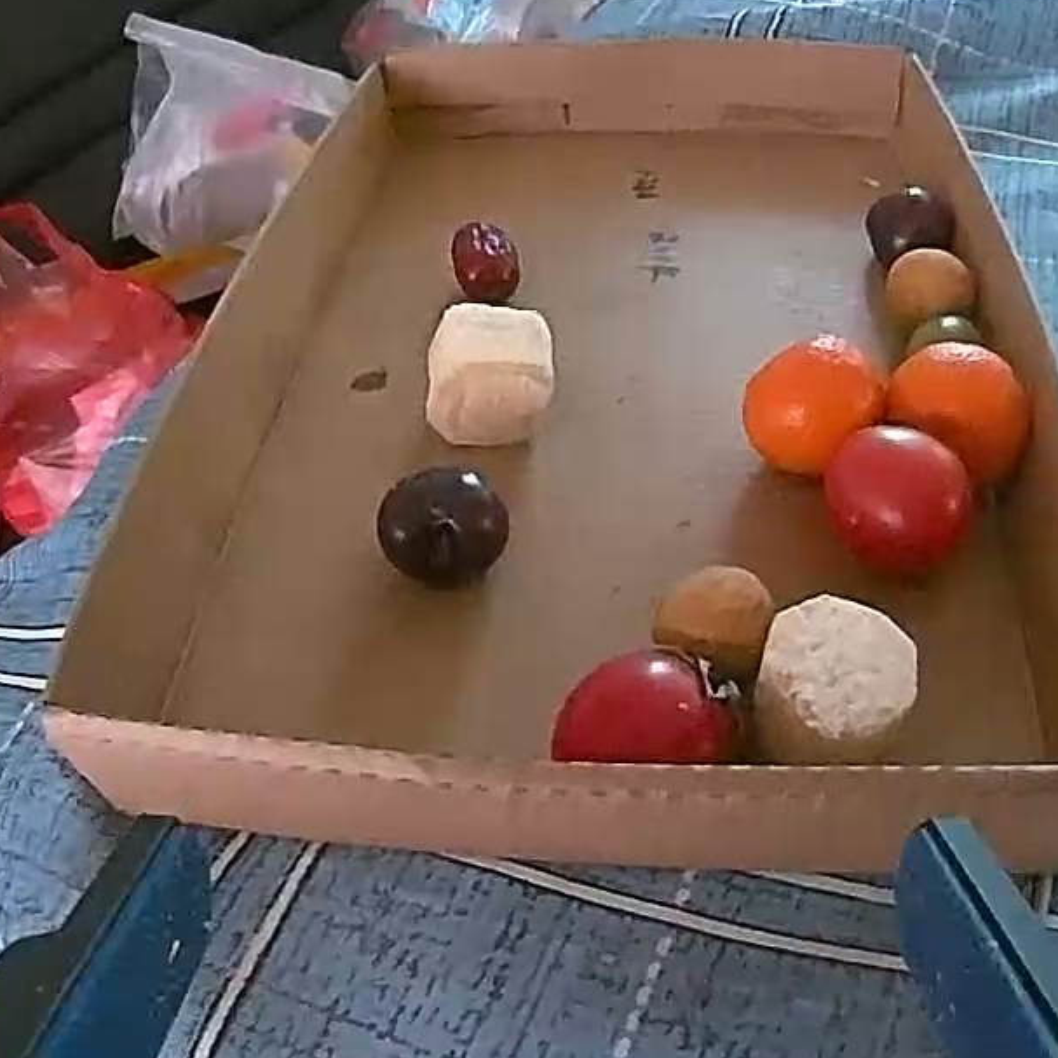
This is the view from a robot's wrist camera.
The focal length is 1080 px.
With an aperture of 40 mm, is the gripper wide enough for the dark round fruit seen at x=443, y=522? Yes.
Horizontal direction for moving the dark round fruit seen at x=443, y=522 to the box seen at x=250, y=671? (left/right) left
